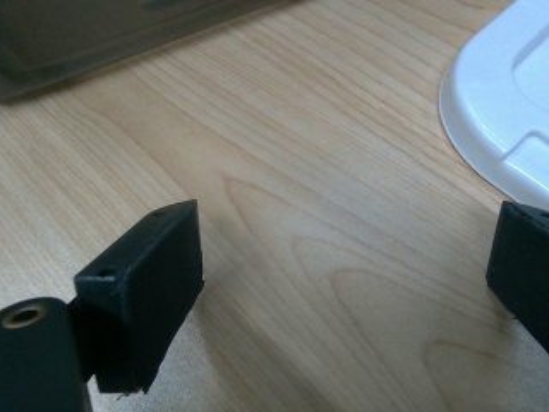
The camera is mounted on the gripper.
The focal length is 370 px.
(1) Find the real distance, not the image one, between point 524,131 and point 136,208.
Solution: Approx. 0.120 metres
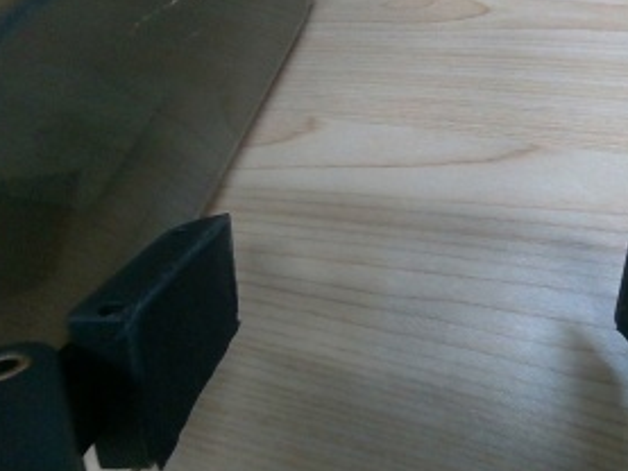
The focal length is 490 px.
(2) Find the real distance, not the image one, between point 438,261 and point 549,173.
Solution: Approx. 0.041 metres
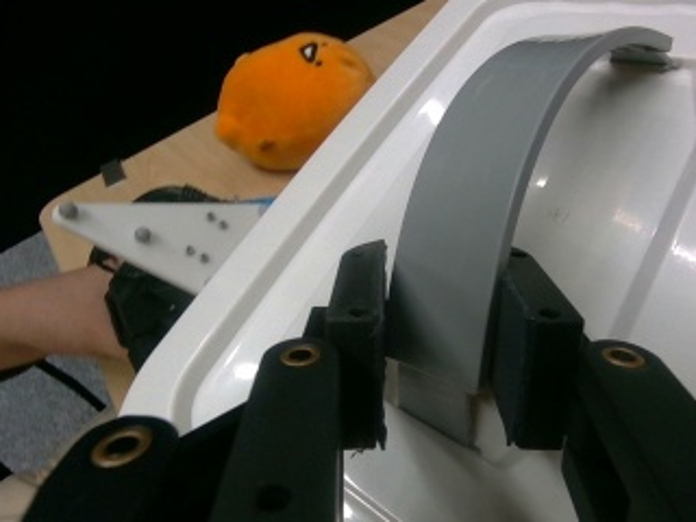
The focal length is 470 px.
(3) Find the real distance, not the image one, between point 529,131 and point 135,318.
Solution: Approx. 0.217 metres
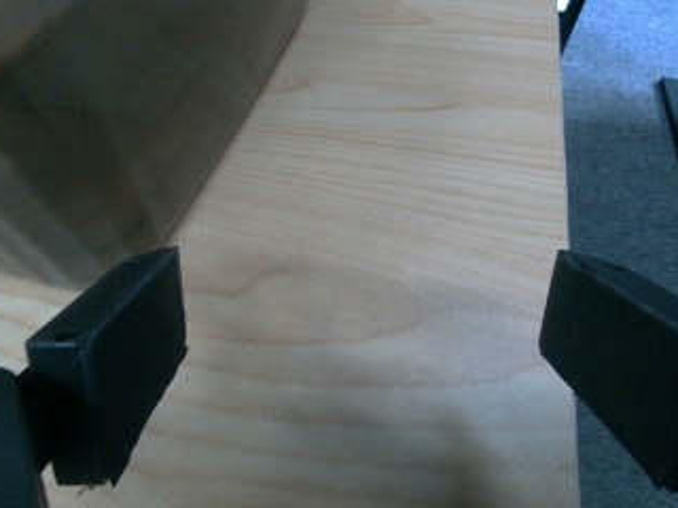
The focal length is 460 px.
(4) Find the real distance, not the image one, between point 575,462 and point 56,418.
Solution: Approx. 0.118 metres
